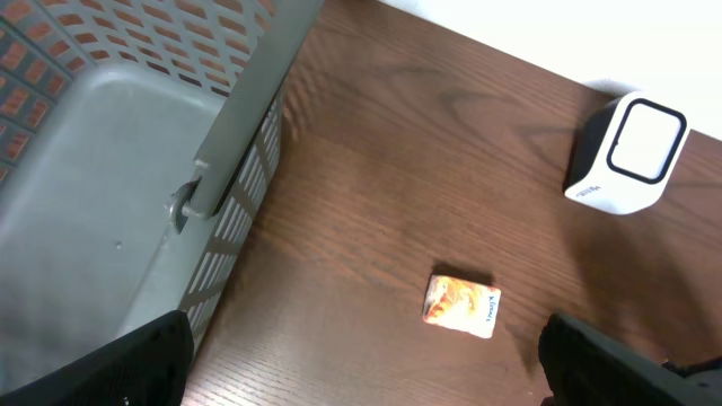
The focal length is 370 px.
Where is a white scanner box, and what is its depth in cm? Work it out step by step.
Pixel: (630, 142)
Opposite edges: (600, 209), (650, 97)
Size in the image = sqrt((650 - 600)^2 + (209 - 97)^2) = 123 px
True size ≈ 13.8 cm
Distance from the camera = focal length * true size / size in the image = 370 * 13.8 / 123 = 41.5 cm
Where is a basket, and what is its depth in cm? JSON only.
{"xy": [141, 79], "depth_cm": 40.8}
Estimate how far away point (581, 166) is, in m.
0.44
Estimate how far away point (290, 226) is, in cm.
42.0
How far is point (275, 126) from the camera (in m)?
0.30
